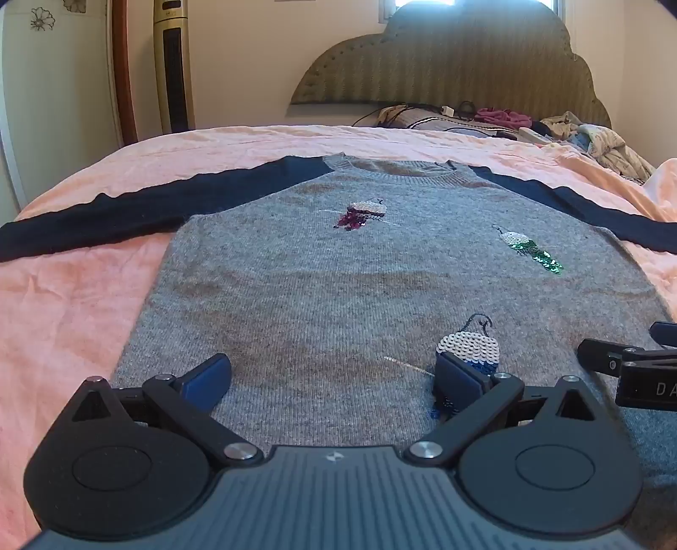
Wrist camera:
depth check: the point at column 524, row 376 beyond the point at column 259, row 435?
Yes

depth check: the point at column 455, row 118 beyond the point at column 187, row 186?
Yes

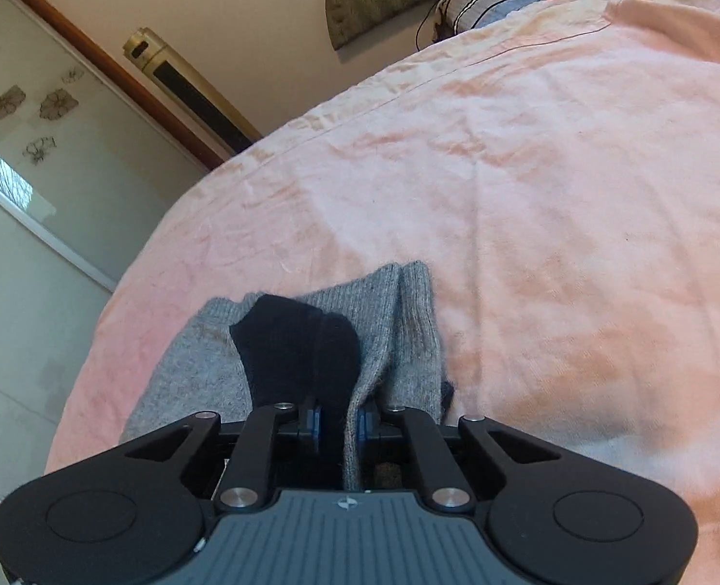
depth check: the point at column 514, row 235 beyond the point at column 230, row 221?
No

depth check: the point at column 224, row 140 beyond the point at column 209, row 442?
Yes

